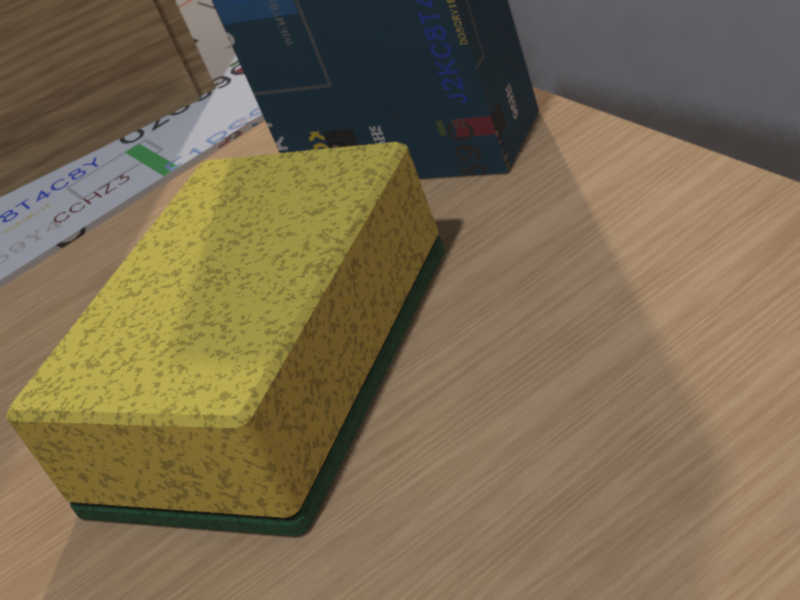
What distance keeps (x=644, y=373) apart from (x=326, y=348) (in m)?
0.080

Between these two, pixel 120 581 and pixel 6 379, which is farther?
pixel 6 379

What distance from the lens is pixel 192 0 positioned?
2.003 feet

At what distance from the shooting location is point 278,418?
26.9 centimetres

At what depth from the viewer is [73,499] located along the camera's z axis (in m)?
0.305

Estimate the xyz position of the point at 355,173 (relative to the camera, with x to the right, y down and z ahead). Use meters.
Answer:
(-0.013, -0.036, 0.327)

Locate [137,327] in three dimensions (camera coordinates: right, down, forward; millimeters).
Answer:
(-69, 7, 300)

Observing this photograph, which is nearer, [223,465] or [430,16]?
[223,465]

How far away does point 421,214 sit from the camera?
0.340 meters

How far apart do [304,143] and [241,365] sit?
0.487 ft

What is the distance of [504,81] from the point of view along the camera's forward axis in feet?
1.236

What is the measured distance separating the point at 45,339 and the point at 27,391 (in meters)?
0.103

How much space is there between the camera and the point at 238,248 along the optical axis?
1.035 ft

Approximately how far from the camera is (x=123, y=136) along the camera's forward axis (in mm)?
498

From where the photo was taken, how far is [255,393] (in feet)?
0.863

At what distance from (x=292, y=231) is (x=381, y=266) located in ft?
0.086

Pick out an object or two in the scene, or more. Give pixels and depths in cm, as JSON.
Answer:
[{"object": "sponge", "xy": [237, 344], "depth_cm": 28.0}]

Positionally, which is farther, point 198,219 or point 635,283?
point 198,219
